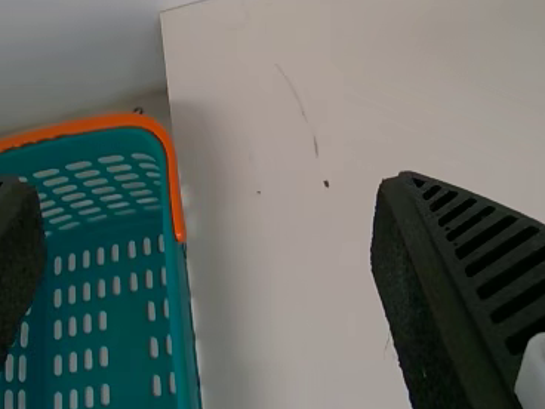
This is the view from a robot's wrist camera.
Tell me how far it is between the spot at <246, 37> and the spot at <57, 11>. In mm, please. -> It's about 193 mm.
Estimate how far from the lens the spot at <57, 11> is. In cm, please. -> Estimated at 55.2 cm.
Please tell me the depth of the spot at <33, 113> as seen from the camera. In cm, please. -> The camera is 70.9 cm from the spot at <33, 113>.
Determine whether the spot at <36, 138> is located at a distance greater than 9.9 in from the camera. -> Yes
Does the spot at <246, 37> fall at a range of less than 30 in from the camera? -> Yes
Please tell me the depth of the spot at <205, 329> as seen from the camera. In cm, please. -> Maybe 47.3 cm.
